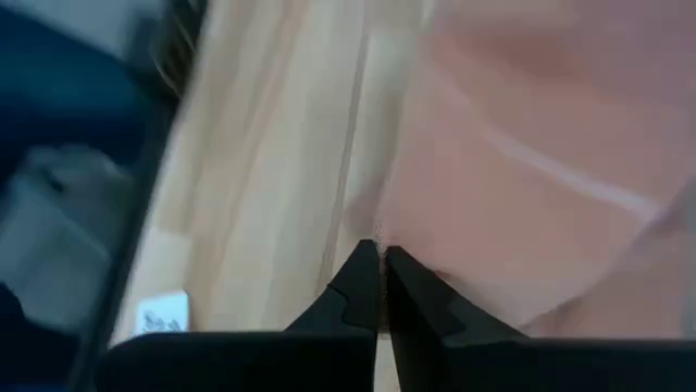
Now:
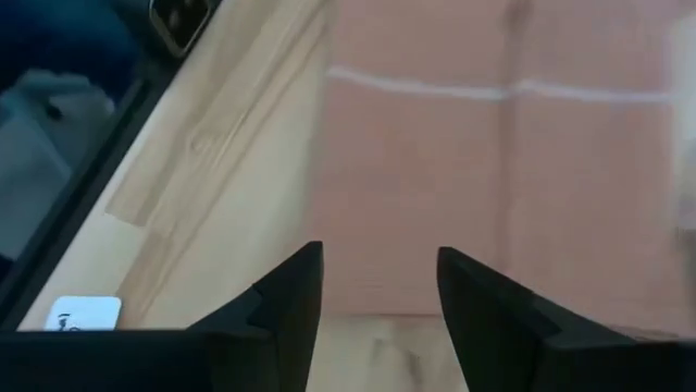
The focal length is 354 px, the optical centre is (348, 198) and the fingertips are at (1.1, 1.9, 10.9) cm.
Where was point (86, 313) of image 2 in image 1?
[164, 308]
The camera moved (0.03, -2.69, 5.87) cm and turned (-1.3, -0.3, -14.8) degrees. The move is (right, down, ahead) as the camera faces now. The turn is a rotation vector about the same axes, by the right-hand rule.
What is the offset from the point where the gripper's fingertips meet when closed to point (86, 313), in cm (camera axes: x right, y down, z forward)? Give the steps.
Same point in image 1: (164, 308)
Lens distortion: small
Without the rotation = (164, 308) rotated by (1.3, 0.3, 14.8) degrees = (147, 249)
Parallax in y = 249 - 313 = -64 px
Pixels from centre = 249 - 198 = 51 px
Depth = (focal length * move down - pixels from centre * move ahead) / parallax = (354 * (-2.69) - 51 * 5.87) / (-64) = (-952.26 - 299.37) / (-64) = -1251.63 / (-64) = 19.6 cm
Right of the camera ~ -14.7 cm
Down from the camera ~ 6.4 cm
Offset = (right, down, depth) - fingertips = (-14.7, 6.4, 19.6) - (1.1, 1.9, 10.9) = (-15.8, 4.5, 8.7) cm
Between the fingers? no
